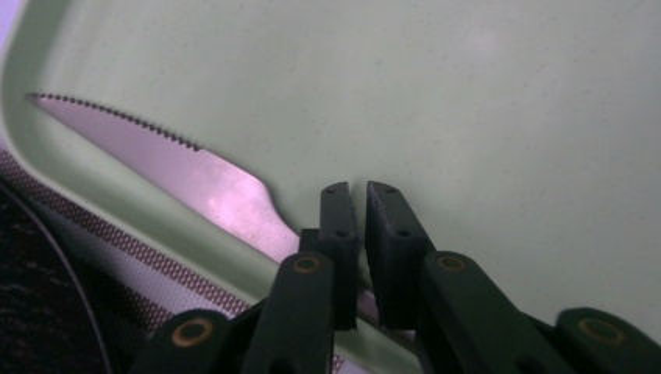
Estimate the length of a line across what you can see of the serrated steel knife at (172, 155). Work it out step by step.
Physical span ≈ 1.9 cm
Opposite edges: (154, 184), (183, 140)
Apparent span = √((183 − 154)² + (184 − 140)²) = 53 px
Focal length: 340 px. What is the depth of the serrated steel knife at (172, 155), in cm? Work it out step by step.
Distance from the camera = focal length × physical span ÷ apparent span = 340 × 1.9 ÷ 53 = 12.2 cm
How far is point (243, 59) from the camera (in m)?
0.115
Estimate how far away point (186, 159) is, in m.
0.116
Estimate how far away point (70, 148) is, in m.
0.123
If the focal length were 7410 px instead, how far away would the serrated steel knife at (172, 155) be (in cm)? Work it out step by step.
Distance from the camera = focal length × physical span ÷ apparent span = 7410 × 1.9 ÷ 53 = 265.6 cm
